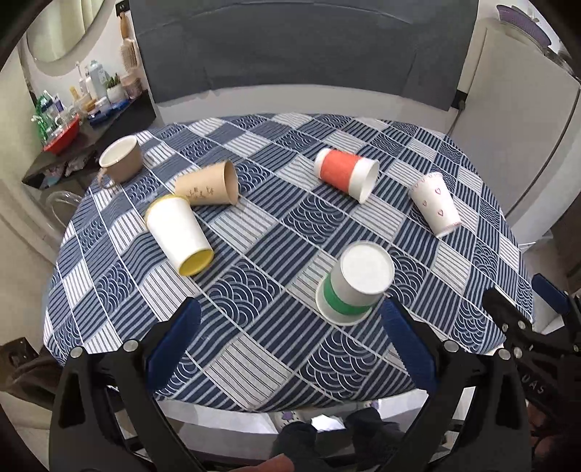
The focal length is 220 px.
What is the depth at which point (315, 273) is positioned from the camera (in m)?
0.283

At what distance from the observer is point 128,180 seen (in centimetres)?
37.9

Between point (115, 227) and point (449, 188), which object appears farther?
point (449, 188)

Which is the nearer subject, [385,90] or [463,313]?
[463,313]

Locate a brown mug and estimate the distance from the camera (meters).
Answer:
(120, 163), 0.331 meters

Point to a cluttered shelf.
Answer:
(73,123)

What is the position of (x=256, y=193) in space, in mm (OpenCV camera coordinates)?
(-53, -70, 356)

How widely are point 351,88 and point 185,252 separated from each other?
0.741 m

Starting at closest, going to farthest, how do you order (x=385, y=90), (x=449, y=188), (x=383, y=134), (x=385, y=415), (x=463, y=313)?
(x=463, y=313) < (x=449, y=188) < (x=383, y=134) < (x=385, y=90) < (x=385, y=415)

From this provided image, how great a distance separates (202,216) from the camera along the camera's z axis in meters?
0.328

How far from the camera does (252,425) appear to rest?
684 mm

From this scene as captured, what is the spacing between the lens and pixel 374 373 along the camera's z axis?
212 millimetres

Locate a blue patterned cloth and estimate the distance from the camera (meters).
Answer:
[261,232], 0.314 meters

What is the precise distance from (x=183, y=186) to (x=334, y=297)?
25.7 centimetres

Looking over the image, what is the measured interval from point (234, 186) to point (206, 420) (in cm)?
98.3

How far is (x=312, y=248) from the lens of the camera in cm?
30.3

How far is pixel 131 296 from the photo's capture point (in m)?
0.252

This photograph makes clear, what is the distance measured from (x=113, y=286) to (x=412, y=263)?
0.451 meters

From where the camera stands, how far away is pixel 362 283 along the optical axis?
184mm

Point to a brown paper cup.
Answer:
[209,185]

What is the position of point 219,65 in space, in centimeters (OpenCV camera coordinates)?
(-22.7, -55.6, 54.1)

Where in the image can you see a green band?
[345,304]
